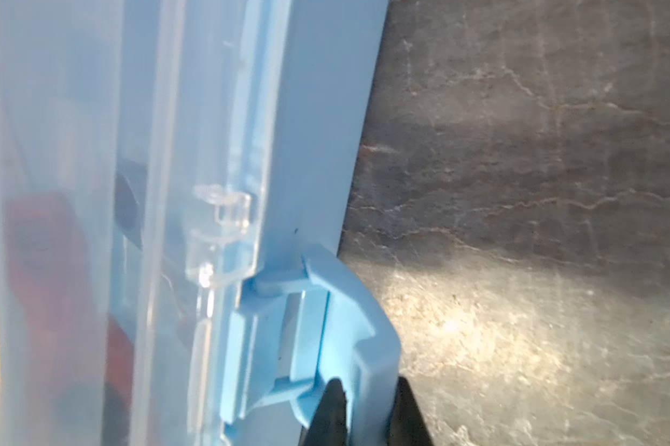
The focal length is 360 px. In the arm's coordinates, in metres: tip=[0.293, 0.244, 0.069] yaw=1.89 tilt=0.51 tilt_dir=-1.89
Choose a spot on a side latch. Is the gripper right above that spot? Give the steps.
Side latch: at (347, 319)
Going straight down, the gripper lands at: (420, 308)
Offset right in the image ≈ -0.004 m
Offset up in the image ≈ 0.022 m (as if seen from straight overhead; perspective puts the point's pixel below the landing spot)
Image right, in the arm's axes = (cos(yaw), sin(yaw)) = (cos(1.89), sin(1.89)) = (-0.314, 0.949)
Image up, in the arm's axes = (-sin(yaw), cos(yaw)) = (-0.949, -0.314)
Move = offset right · image right + offset up · image up = -0.004 · (-0.314, 0.949) + 0.022 · (-0.949, -0.314) = (-0.020, -0.011) m
Goal = tip + move = (0.293, 0.244) + (-0.020, -0.011) = (0.273, 0.233) m
Distance to move = √((-0.020)² + (-0.011)²) = 0.023 m
Lined up (within 0.02 m)? 0.023 ≥ 0.02, so no
